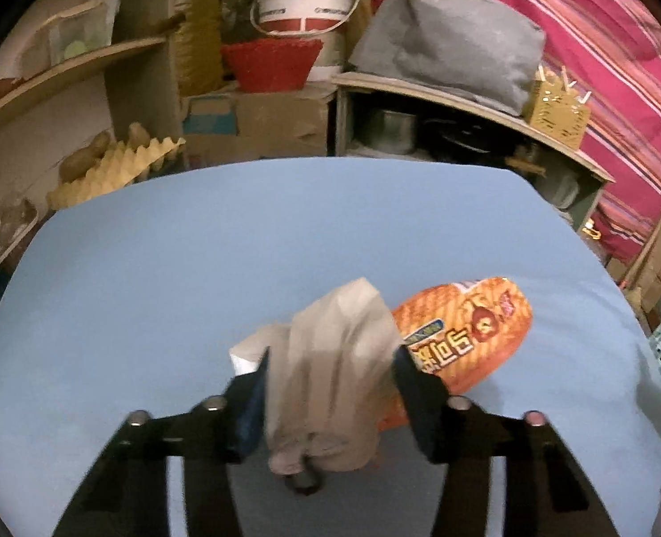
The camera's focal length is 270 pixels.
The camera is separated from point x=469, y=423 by 6.1 cm.
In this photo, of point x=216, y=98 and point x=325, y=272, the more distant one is point x=216, y=98.
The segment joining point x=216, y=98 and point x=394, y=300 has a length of 57.3 cm.
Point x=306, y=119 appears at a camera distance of 46.4 cm.
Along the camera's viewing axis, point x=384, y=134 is 65.3 cm out.
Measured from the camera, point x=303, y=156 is 51.3 cm away.
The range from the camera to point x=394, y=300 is 16.2 cm.
